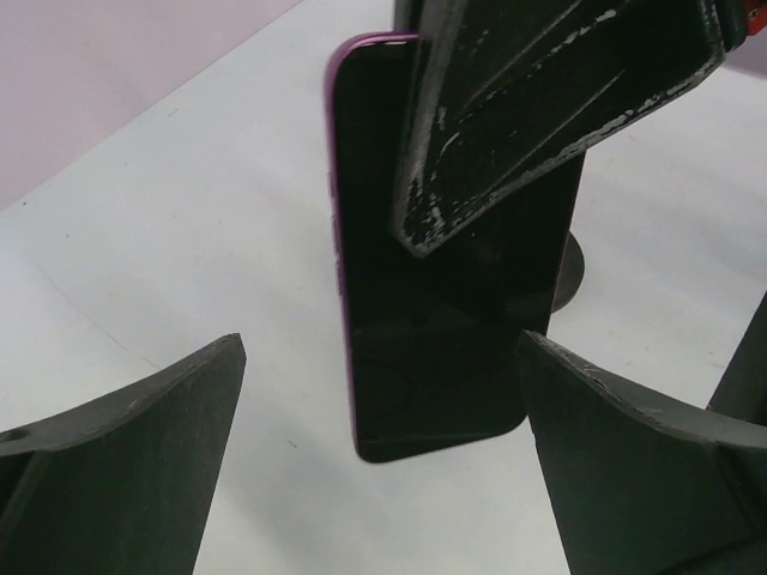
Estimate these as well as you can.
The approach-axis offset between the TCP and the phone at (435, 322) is 5 mm.
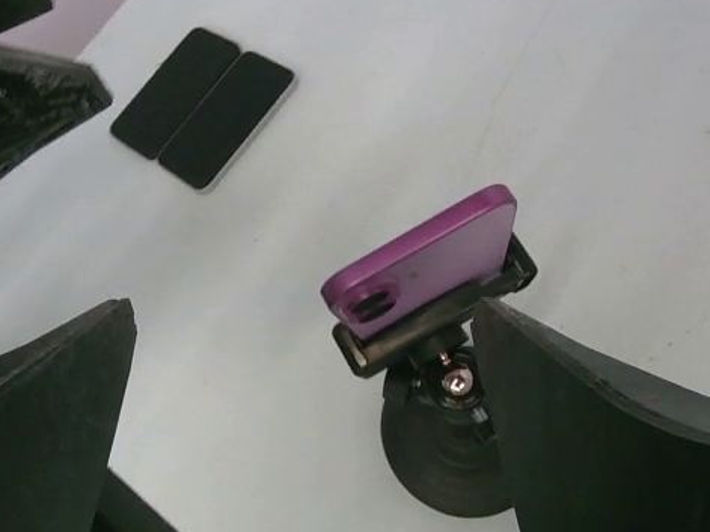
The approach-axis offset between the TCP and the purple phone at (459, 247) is 51 mm.
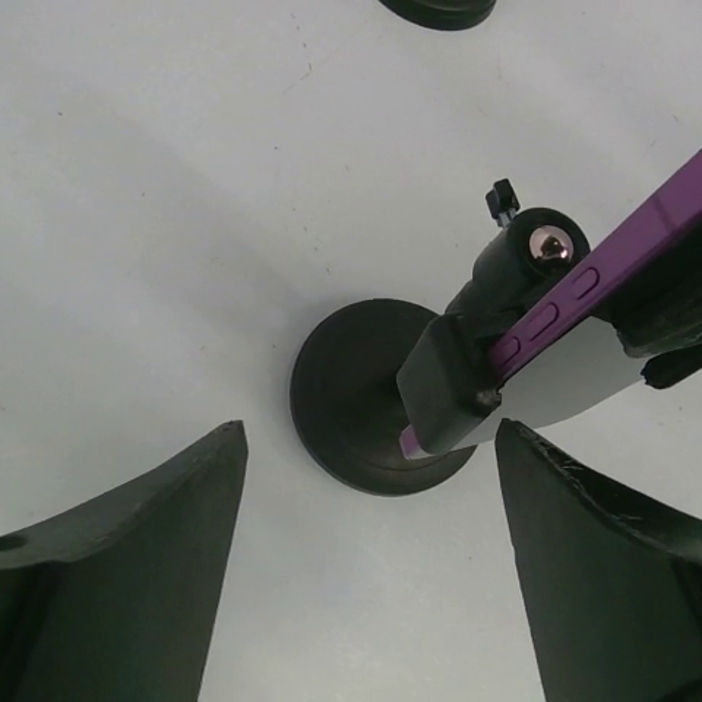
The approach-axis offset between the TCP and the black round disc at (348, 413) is 92 mm.
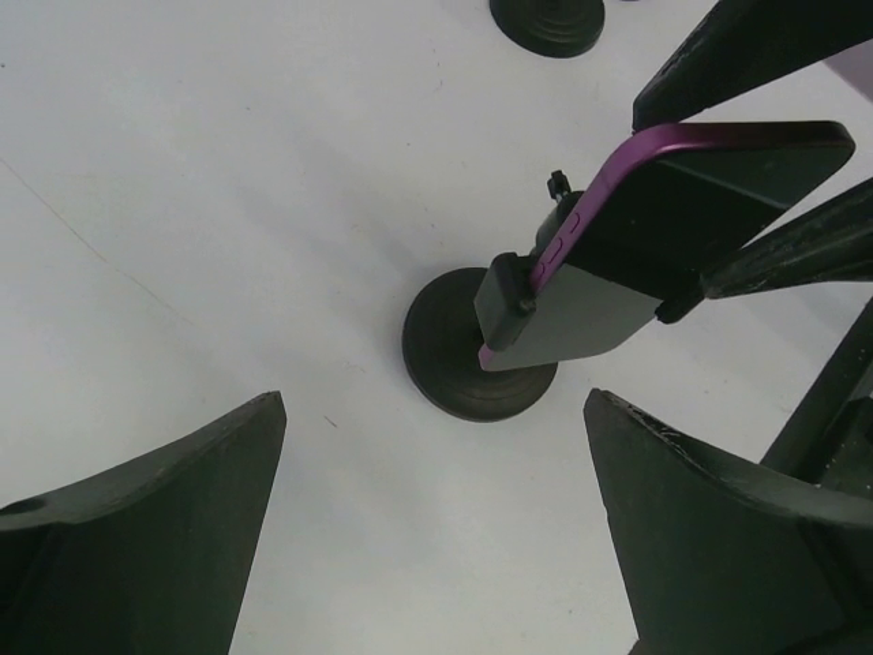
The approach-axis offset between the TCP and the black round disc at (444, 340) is 150 mm.
